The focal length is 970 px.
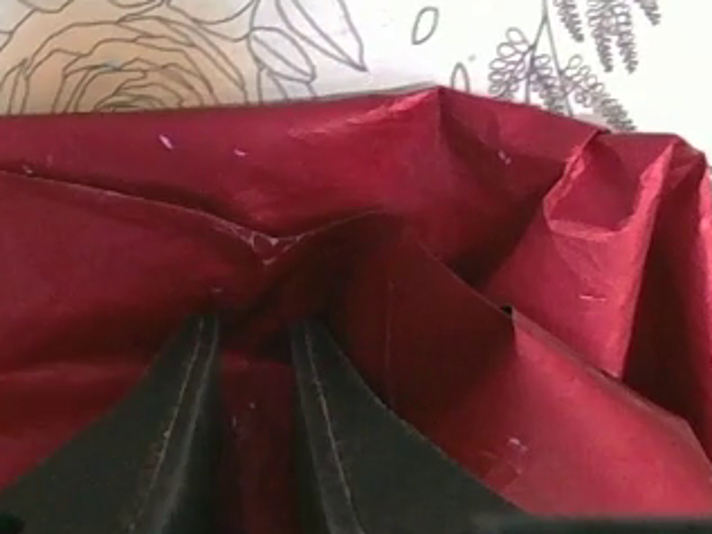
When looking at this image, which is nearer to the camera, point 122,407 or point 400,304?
point 122,407

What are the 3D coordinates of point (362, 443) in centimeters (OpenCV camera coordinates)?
(0.0, 1.7, 9.7)

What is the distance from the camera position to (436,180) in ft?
0.470

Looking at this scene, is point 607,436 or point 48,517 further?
point 607,436

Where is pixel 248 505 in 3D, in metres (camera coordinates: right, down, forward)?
(-0.017, 0.035, 0.145)

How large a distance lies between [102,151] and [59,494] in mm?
68

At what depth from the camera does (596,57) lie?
14.1 centimetres

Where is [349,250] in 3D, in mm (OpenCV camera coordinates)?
(-2, -3, 144)

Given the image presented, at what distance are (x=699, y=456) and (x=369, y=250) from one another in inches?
2.15

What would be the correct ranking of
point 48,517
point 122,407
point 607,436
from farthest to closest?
point 607,436
point 122,407
point 48,517

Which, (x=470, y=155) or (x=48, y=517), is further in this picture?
(x=470, y=155)

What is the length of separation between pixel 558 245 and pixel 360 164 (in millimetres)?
30

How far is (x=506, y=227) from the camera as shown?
0.474 feet

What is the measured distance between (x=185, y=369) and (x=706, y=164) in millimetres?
80

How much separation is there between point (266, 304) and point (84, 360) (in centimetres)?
2.9

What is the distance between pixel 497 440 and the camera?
0.428 feet

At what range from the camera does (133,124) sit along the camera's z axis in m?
0.137

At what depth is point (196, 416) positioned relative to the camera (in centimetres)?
10.5

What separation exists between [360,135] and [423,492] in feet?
0.220

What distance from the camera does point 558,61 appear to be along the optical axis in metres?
0.141

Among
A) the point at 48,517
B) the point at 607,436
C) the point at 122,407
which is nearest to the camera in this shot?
the point at 48,517

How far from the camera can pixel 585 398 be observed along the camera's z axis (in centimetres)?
13.3

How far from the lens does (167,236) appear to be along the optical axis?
140mm
